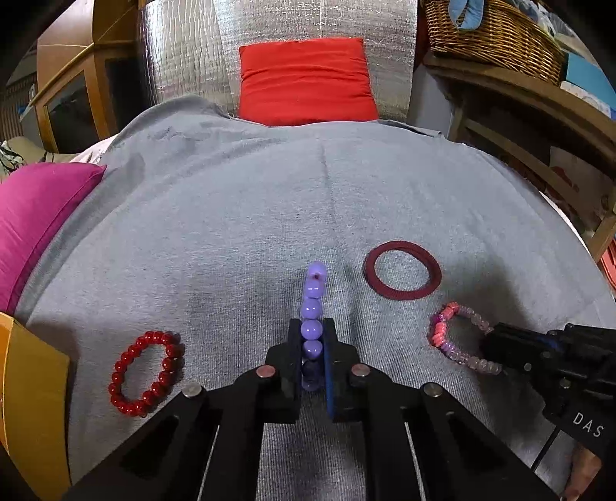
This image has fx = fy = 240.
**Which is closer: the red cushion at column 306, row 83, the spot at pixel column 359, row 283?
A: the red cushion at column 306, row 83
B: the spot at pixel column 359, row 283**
B: the spot at pixel column 359, row 283

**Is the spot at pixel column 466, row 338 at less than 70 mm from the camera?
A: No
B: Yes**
A: No

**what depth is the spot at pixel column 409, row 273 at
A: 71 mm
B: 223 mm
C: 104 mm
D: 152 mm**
D: 152 mm

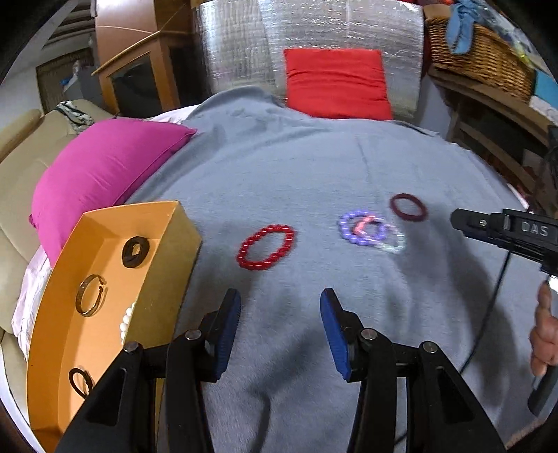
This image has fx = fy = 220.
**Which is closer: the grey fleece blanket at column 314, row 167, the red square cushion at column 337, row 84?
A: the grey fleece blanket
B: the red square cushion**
A: the grey fleece blanket

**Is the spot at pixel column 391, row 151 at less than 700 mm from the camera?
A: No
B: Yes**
B: Yes

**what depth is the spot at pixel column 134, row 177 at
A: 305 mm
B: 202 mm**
A: 305 mm

